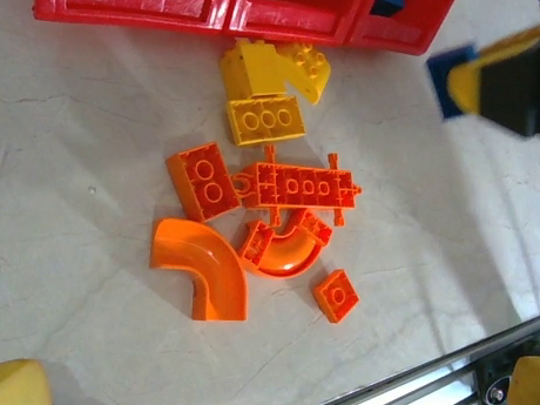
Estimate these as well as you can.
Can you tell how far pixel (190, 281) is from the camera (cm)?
The camera is 31.0 cm from pixel (190, 281).

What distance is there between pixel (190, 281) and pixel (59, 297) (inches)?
Estimated: 3.3 in.

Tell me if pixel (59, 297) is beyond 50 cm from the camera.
Nope

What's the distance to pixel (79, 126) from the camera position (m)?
0.285 m or so.

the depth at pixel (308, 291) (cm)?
Around 36.7 cm.

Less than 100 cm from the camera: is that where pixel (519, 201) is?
Yep

